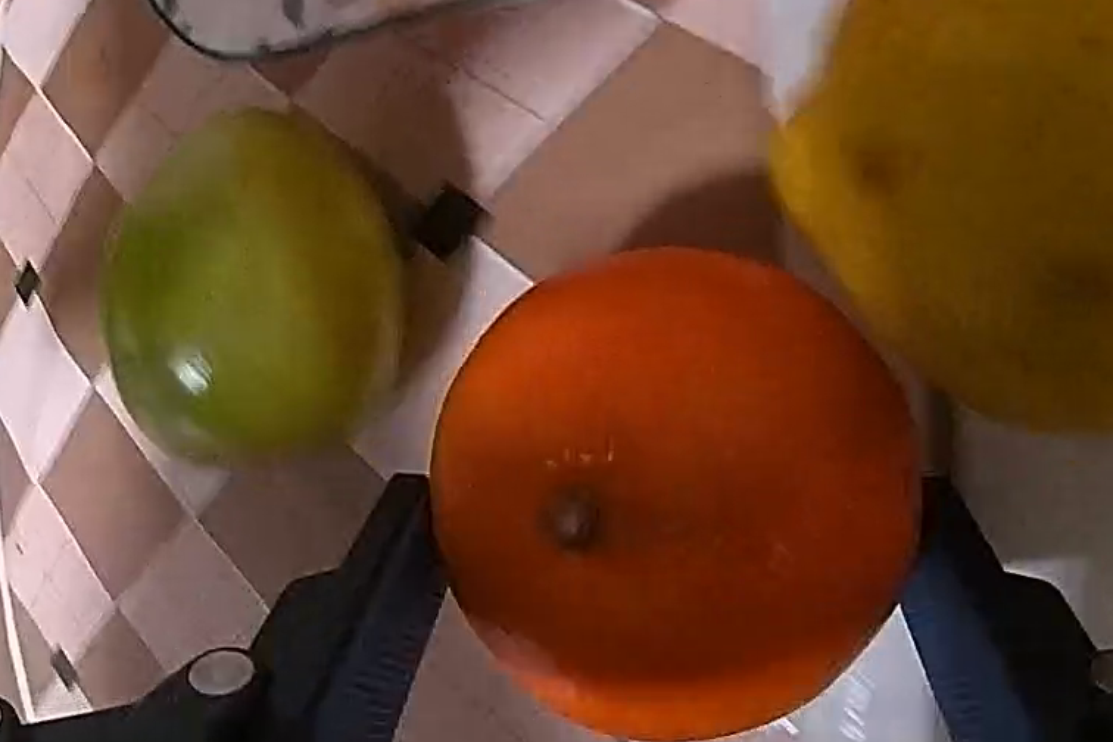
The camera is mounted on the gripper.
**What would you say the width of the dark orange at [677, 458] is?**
around 2.2in

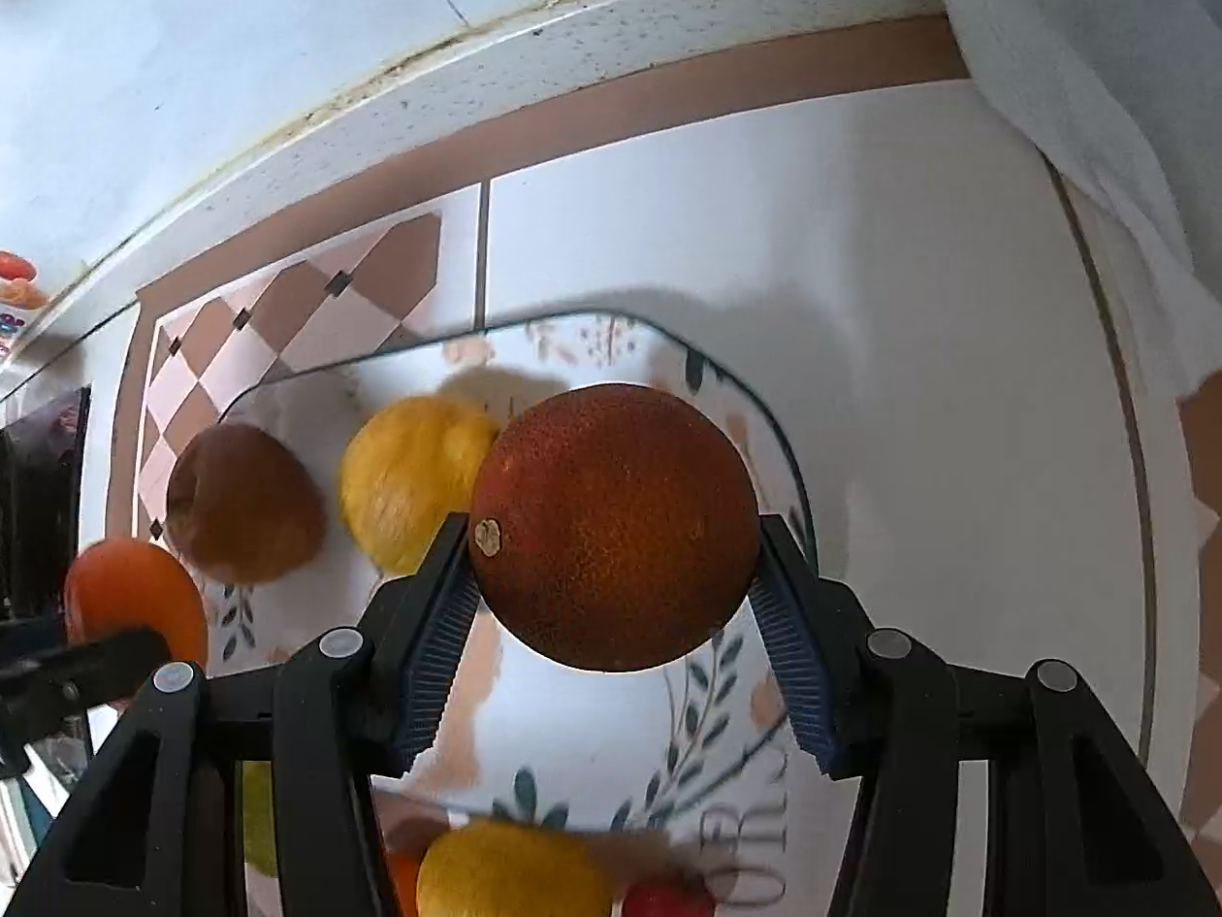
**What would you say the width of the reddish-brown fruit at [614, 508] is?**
around 2.0in

